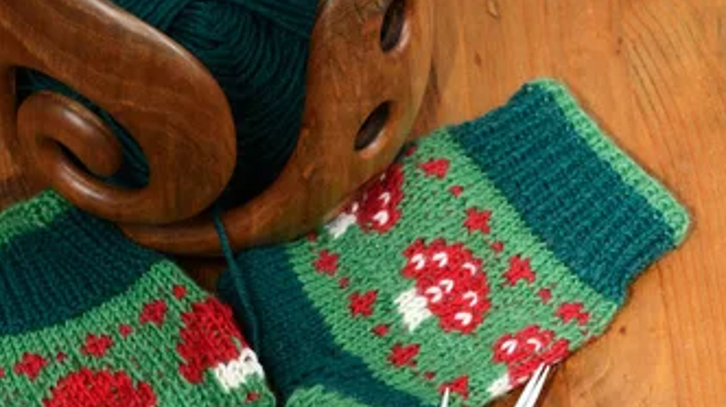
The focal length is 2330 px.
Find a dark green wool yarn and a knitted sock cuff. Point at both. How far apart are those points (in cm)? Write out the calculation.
Dark green wool yarn: pixel (224, 20), depth ~ 77.6 cm
Knitted sock cuff: pixel (574, 187), depth ~ 77.9 cm
Difference across the image ~ 12.9 cm
Depth difference = 77.9 - 77.6 = 0.3 cm
Distance = sqrt(difference across the image**2 + depth difference**2) = sqrt(12.9**2 + 0.3**2) = 12.9 cm
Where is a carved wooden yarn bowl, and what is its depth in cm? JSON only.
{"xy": [143, 73], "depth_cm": 70.7}
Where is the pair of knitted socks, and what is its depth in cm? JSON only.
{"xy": [348, 379], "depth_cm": 75.6}
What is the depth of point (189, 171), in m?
0.74
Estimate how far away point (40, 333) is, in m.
0.76
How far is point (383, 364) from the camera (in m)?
0.76
